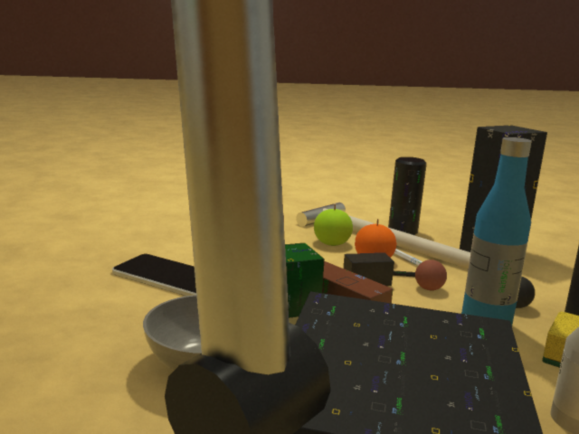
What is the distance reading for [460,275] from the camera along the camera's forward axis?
35.46 inches

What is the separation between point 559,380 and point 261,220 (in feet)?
1.288

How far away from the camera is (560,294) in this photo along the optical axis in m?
0.855

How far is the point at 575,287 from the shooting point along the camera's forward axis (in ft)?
2.387

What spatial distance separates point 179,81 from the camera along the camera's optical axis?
307 millimetres

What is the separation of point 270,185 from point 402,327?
0.358 meters

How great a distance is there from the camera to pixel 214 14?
28.5cm

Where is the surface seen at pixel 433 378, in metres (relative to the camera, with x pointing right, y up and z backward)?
(0.127, -0.143, -0.533)

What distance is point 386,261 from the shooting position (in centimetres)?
83.4

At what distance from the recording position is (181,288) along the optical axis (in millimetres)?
778

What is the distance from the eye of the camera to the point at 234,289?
0.317 metres

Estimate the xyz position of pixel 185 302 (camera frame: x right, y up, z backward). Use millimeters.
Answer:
(-117, -96, -661)

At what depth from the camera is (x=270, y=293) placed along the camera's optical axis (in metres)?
0.324

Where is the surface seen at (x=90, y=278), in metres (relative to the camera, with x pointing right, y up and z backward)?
(-0.277, -0.085, -0.813)

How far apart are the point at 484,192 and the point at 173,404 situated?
2.386ft
